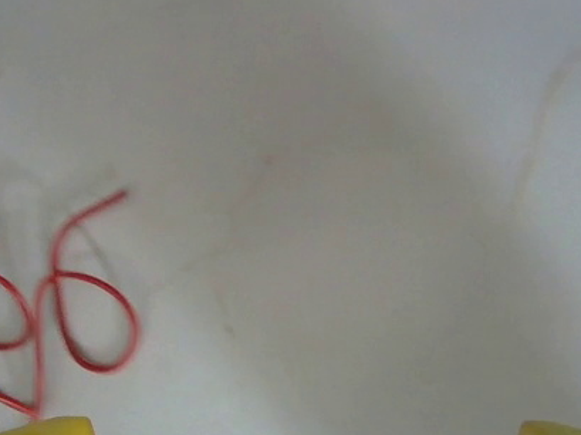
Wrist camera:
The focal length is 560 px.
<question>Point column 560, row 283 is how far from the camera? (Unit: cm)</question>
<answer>20.6 cm.</answer>
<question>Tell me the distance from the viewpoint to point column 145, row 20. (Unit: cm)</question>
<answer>27.6 cm.</answer>
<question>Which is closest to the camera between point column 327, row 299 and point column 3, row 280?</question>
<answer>Point column 327, row 299.</answer>
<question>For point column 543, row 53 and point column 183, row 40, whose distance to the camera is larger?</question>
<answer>Point column 183, row 40.</answer>
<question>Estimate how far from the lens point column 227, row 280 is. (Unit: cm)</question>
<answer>24.6 cm.</answer>
